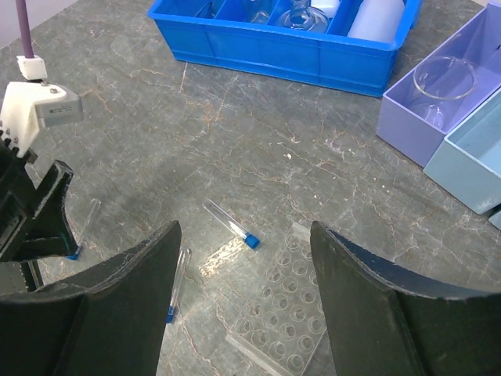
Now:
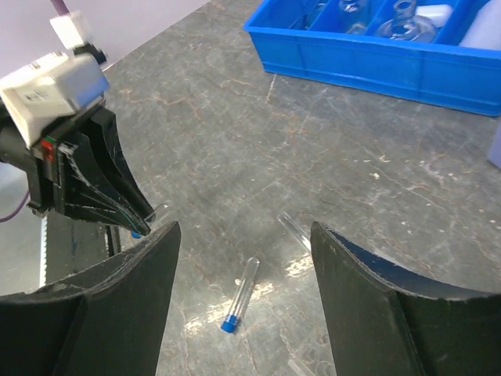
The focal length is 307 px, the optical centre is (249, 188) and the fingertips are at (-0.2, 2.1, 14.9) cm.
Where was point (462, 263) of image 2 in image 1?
[363, 225]
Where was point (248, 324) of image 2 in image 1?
[185, 311]
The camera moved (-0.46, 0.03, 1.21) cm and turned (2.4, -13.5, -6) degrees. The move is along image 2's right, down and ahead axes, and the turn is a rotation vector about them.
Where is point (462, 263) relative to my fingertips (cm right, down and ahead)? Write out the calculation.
Same point in image 1: (363, 225)
Lens distortion: small, but there's too little parallax to triangulate reliably
Depth ~ 28.3 cm
Right of the camera ~ 19.9 cm
Down from the camera ~ 7.0 cm
Offset = (right, down, depth) - fingertips = (19.9, 7.0, 28.3) - (-0.2, 2.1, 14.9) = (20.1, 4.9, 13.4) cm
Between the fingers? no
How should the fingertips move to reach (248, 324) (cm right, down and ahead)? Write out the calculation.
Same point in image 1: (185, 311)
Lens distortion: small
Without the rotation = (185, 311) rotated by (-2.4, 13.5, 6) degrees = (245, 319)
Disparity in y = 319 - 324 = -5 px, too small to triangulate
Depth ~ 32.8 cm
Right of the camera = (x - centre x) * depth / focal length = (248 - 249) * 32.8 / 307 = -0.1 cm
Down from the camera = (y - centre y) * depth / focal length = (324 - 188) * 32.8 / 307 = 14.5 cm
Offset = (right, down, depth) - fingertips = (-0.1, 14.5, 32.8) - (-0.2, 2.1, 14.9) = (0.1, 12.4, 17.9) cm
Between the fingers? no
